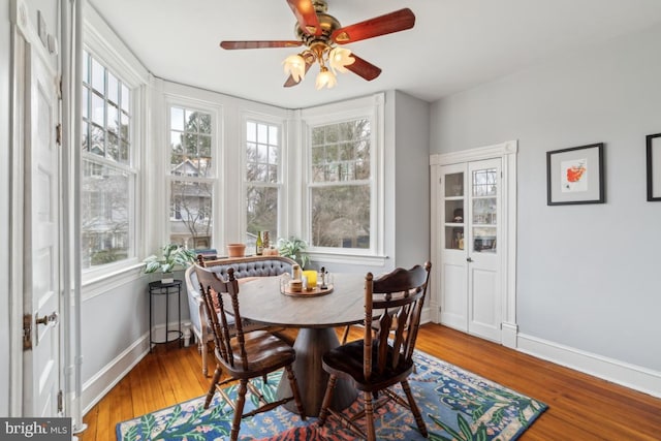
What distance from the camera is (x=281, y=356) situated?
5.98 feet

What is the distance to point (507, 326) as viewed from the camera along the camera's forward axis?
127 inches

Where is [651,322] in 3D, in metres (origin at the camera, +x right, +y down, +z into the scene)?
(2.49, 0.79, 2.39)

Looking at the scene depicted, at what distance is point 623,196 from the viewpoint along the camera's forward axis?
2.52 meters

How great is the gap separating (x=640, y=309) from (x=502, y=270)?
1071 millimetres

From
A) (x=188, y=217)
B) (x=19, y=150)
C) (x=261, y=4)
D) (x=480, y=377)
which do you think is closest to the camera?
(x=19, y=150)

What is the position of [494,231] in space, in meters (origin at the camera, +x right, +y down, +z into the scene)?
(1.81, 0.13, 3.41)

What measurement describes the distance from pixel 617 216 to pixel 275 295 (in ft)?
9.30

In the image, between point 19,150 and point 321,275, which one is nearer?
point 19,150

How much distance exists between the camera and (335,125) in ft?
13.5

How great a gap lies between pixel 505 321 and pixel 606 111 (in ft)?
7.06

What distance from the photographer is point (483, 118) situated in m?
3.45

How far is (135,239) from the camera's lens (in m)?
3.05

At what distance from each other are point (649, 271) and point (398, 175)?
7.50ft

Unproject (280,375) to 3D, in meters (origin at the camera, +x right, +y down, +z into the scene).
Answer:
(-0.42, 1.31, 2.61)

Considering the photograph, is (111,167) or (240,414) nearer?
(240,414)

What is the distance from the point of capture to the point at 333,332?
2.25 meters

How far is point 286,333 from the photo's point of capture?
3.63m

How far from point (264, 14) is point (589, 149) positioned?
9.54ft

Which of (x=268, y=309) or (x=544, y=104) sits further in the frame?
(x=544, y=104)

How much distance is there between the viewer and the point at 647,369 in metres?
2.39

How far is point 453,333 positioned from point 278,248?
2.37 metres

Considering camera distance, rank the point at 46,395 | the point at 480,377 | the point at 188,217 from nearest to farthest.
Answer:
the point at 46,395 → the point at 480,377 → the point at 188,217
